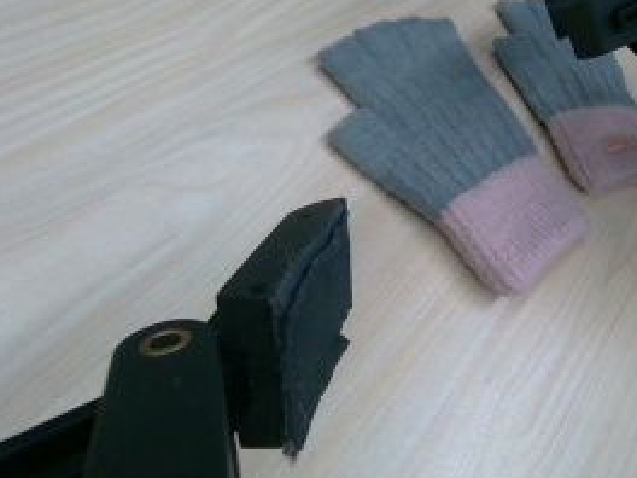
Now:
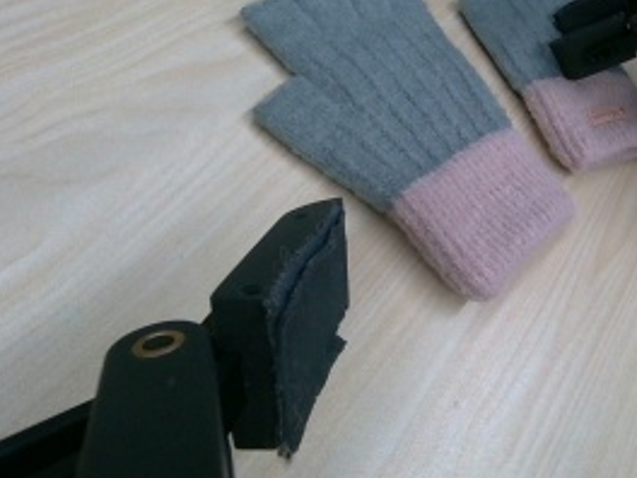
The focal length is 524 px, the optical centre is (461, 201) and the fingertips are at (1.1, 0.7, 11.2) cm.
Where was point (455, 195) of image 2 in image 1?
[491, 209]
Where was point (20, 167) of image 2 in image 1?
[159, 177]
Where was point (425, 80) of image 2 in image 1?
[466, 112]
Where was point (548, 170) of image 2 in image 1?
[568, 190]
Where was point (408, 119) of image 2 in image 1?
[452, 144]
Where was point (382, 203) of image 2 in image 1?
[432, 214]
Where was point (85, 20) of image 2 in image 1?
[201, 61]
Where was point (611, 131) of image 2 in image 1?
[623, 158]
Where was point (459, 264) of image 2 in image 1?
[494, 265]
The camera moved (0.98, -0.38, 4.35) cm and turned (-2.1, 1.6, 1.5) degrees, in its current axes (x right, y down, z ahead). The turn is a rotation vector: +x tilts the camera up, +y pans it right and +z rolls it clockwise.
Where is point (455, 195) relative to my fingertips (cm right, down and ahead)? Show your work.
Same point in image 1: (491, 209)
Lens distortion: small
With the camera's turn undone = (491, 209) rotated by (2.1, -1.6, -1.5) degrees = (476, 189)
Parallax in x = 476 - 455 = 21 px
Pixels from centre = 476 - 461 = 15 px
Depth = (focal length × move right - pixels from centre × move ahead) / parallax = (524 × 0.98 - 15 × 4.35) / 21 = (513.52 - 65.25) / 21 = 448.27 / 21 = 21.3 cm
Right of the camera = (x - centre x) × depth / focal length = (455 - 461) × 21.3 / 524 = -0.2 cm
Down from the camera = (y - centre y) × depth / focal length = (195 - 201) × 21.3 / 524 = -0.2 cm
From the fingertips = (right, down, depth) - fingertips = (-0.2, -0.2, 21.3) - (1.1, 0.7, 11.2) = (-1.3, -0.9, 10.1) cm
Would closing now pinch that exact spot? no
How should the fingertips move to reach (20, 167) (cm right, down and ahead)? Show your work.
Same point in image 1: (159, 177)
Lens distortion: small
With the camera's turn undone = (159, 177) rotated by (2.1, -1.6, -1.5) degrees = (138, 165)
Parallax in x = 138 - 20 = 118 px
Pixels from centre = 138 - 461 = -323 px
Depth = (focal length × move right - pixels from centre × move ahead) / parallax = (524 × 0.98 - (-323) × 4.35) / 118 = (513.52 - (-1405.05)) / 118 = 1918.57 / 118 = 16.3 cm
Right of the camera ≈ -13.9 cm
Down from the camera ≈ -1.1 cm
From the fingertips = (right, down, depth) - fingertips = (-13.9, -1.1, 16.3) - (1.1, 0.7, 11.2) = (-15.0, -1.8, 5.1) cm
Would closing now pinch that exact spot? no
